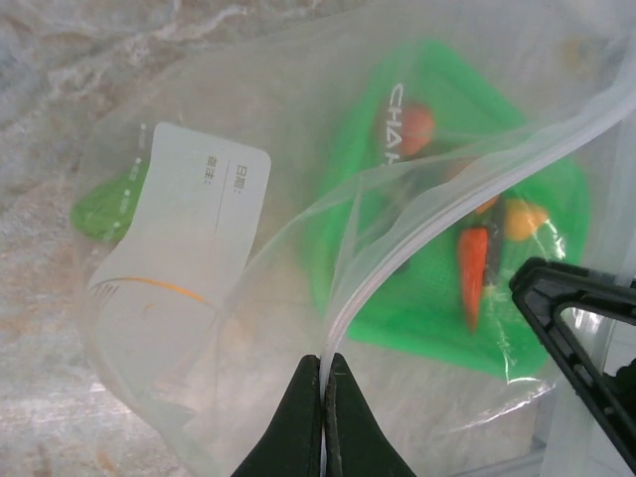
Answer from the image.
Prompt: To drag the orange carrot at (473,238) away from the centre of the photo, which way should it be pulled, right or left? Answer in JSON.
Response: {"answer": "right"}

Prompt: Would a sideways shift to the camera's left take the gripper away from or toward the orange carrot? Answer in JSON.
Response: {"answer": "away from"}

